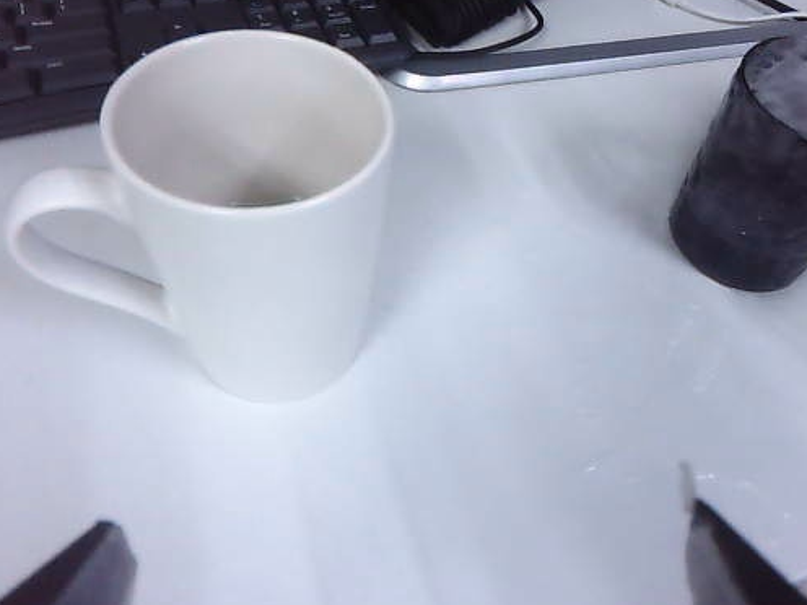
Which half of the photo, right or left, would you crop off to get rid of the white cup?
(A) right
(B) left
(B) left
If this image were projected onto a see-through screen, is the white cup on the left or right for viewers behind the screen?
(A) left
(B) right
(B) right
